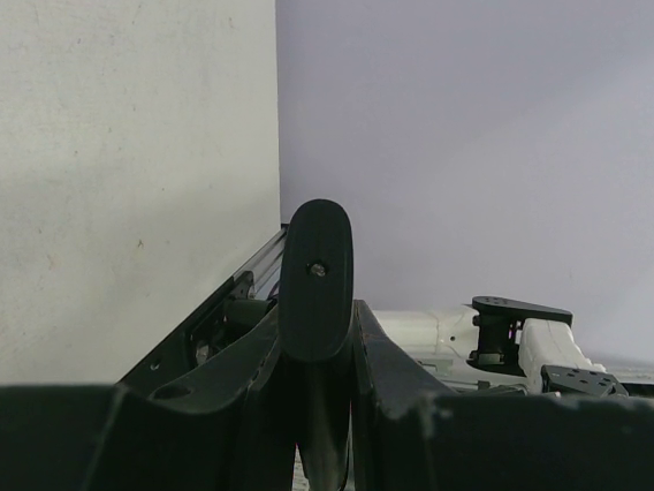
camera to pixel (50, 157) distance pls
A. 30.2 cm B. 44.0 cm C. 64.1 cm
A.
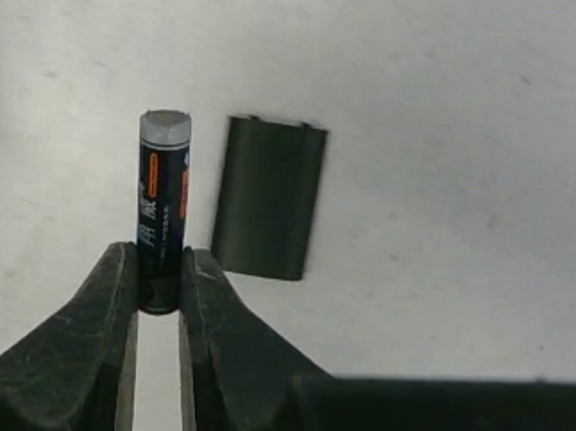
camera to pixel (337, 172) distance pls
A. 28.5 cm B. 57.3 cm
A.
